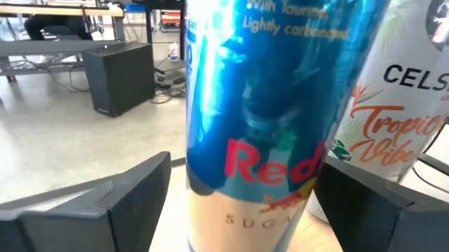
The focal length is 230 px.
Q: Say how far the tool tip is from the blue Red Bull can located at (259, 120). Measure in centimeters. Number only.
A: 5
